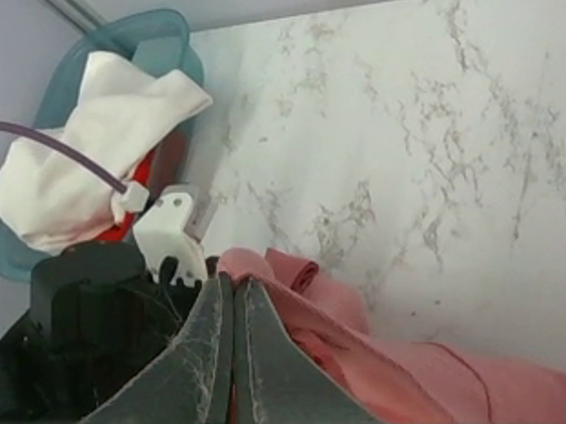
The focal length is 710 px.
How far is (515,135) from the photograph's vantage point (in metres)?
0.627

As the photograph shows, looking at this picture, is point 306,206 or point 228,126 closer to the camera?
point 306,206

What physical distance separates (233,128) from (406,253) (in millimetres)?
286

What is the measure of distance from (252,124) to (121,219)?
0.609ft

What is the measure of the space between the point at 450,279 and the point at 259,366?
1.729 ft

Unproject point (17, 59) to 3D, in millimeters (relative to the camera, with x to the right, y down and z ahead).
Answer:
(-351, -202, 915)

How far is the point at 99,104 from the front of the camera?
777mm

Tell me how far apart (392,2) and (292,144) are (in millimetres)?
190

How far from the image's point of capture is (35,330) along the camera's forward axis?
0.442 metres

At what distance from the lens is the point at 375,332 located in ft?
2.030

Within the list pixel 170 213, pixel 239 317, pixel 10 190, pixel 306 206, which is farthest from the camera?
pixel 10 190

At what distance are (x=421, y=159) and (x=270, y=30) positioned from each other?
30.1 centimetres

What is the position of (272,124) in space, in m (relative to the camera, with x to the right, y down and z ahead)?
(-0.013, -0.098, 0.795)

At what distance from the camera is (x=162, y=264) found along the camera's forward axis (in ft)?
1.696

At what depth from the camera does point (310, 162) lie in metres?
0.741

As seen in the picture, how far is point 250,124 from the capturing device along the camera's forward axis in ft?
2.677

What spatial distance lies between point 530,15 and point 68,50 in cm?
61.6

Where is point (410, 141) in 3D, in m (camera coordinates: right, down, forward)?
(0.121, -0.068, 0.685)

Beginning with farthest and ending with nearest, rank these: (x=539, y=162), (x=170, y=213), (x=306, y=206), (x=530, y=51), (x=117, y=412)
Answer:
(x=306, y=206) > (x=530, y=51) > (x=539, y=162) > (x=170, y=213) > (x=117, y=412)

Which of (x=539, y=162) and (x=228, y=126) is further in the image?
(x=228, y=126)

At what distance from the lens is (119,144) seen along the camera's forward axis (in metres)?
0.755

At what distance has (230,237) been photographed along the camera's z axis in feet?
2.484

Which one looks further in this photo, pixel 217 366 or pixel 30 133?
pixel 30 133
